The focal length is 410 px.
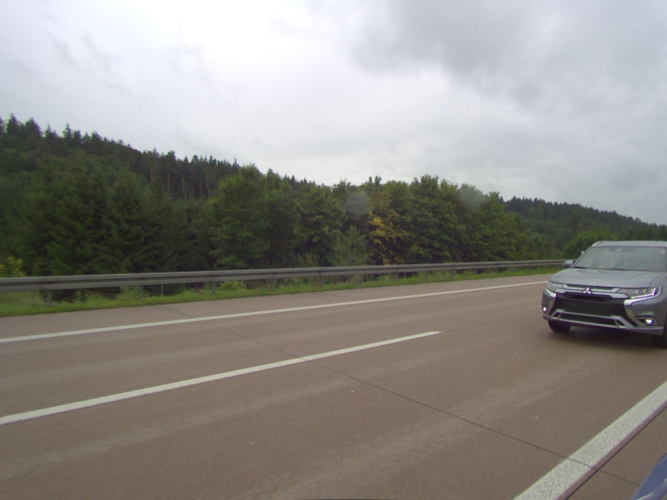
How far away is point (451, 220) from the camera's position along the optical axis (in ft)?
207

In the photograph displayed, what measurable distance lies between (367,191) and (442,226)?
15.0m

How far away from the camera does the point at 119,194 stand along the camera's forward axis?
40609 mm

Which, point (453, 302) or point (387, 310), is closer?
point (387, 310)

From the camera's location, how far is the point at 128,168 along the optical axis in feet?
142

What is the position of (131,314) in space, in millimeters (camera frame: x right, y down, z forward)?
(-4369, 1337, 9148)

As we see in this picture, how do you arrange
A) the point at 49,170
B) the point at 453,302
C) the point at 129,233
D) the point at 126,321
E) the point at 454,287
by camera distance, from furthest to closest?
the point at 49,170
the point at 129,233
the point at 454,287
the point at 453,302
the point at 126,321

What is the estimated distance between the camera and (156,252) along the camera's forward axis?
140ft

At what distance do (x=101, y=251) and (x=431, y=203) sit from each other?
41707 millimetres

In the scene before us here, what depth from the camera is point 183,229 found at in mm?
52057

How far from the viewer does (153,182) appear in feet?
173

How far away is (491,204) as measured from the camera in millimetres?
67996

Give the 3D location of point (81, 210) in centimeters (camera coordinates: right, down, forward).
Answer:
(-2339, -357, 3937)

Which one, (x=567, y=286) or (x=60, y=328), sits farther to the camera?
(x=60, y=328)

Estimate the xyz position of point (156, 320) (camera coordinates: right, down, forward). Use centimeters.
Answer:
(-353, 136, 842)

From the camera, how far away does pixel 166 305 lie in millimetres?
10502

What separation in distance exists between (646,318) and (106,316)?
32.2ft

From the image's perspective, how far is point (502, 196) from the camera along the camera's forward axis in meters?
71.5

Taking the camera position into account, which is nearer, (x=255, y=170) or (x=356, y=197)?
(x=255, y=170)

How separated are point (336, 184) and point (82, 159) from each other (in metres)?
29.9

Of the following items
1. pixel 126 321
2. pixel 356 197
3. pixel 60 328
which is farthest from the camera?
pixel 356 197

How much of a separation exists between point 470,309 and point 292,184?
4017 cm

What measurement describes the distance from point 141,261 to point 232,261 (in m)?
9.07
